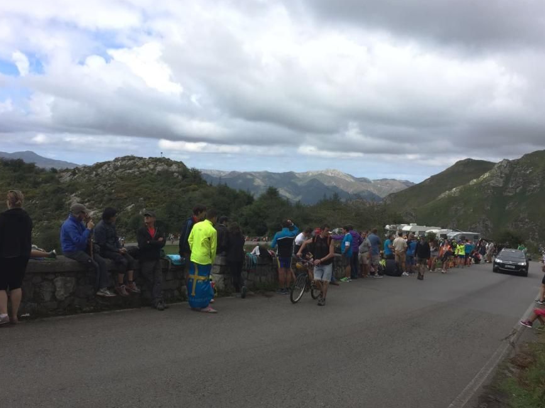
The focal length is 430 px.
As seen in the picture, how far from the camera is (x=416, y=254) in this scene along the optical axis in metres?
18.3

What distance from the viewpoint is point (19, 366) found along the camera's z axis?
4744 millimetres

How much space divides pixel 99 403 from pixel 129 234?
194 feet

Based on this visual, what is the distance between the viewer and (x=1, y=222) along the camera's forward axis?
6019 millimetres

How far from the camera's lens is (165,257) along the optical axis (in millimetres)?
8885

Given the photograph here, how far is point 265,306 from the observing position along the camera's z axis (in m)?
9.25

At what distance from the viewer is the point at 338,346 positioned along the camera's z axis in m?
6.73

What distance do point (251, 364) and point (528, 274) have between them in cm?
2690

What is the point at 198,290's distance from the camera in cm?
814

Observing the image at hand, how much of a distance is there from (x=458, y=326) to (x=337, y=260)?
22.8ft

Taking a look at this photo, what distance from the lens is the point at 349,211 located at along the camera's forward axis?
79.3 metres

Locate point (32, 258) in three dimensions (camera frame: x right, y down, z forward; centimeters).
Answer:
(-393, 89, 705)

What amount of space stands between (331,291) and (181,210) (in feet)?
196

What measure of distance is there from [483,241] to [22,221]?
4079cm

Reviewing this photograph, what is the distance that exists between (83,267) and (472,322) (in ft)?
27.2

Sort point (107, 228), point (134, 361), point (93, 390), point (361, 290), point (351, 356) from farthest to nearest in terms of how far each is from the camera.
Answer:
1. point (361, 290)
2. point (107, 228)
3. point (351, 356)
4. point (134, 361)
5. point (93, 390)

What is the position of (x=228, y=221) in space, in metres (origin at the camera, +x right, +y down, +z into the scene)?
(-1.21, 0.50, 11.75)

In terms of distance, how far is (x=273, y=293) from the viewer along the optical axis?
1101 centimetres

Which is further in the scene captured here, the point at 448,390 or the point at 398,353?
the point at 398,353

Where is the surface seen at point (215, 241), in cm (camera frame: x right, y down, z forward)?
(-110, 73, 834)

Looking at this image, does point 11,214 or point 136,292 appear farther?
point 136,292

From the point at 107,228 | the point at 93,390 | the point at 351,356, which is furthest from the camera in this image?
the point at 107,228

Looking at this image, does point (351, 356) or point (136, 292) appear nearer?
point (351, 356)
